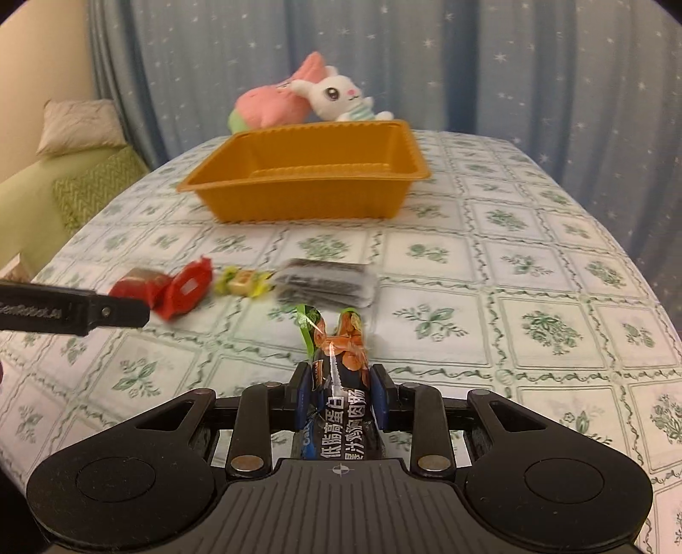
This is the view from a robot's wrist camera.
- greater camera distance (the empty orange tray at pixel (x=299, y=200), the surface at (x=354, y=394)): the empty orange tray at pixel (x=299, y=200)
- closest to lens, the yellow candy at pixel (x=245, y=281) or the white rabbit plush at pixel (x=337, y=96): the yellow candy
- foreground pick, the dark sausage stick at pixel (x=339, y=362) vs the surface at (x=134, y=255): the dark sausage stick at pixel (x=339, y=362)
